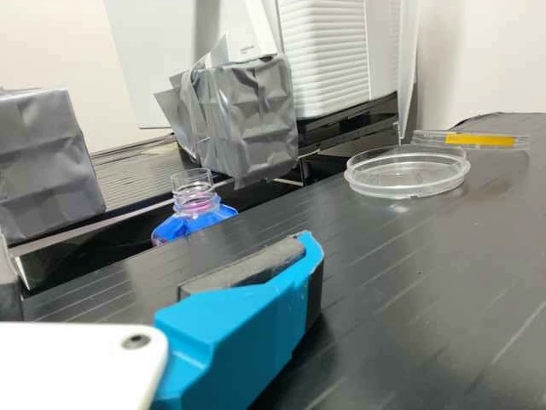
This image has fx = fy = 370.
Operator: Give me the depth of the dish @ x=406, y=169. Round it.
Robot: The dish @ x=406, y=169 sits about 14 inches away.
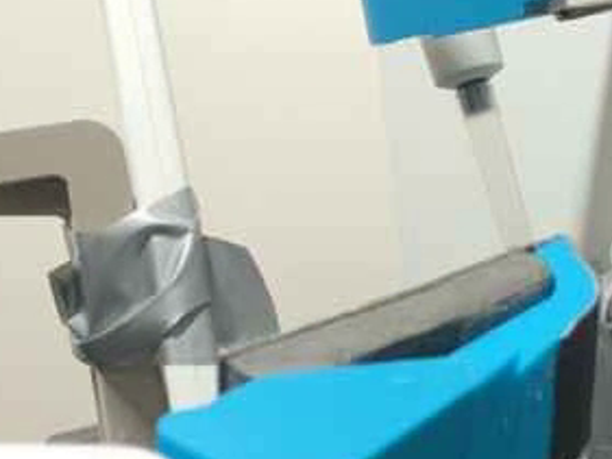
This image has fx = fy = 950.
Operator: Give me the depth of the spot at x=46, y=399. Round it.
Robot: The spot at x=46, y=399 sits about 30 inches away.
